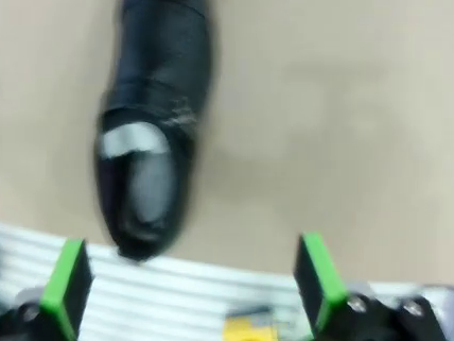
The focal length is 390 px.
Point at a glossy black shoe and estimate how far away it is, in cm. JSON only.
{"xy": [146, 141], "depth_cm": 27.2}
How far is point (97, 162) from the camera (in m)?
0.287
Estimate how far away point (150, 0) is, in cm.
30.1
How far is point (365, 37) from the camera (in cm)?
31.6
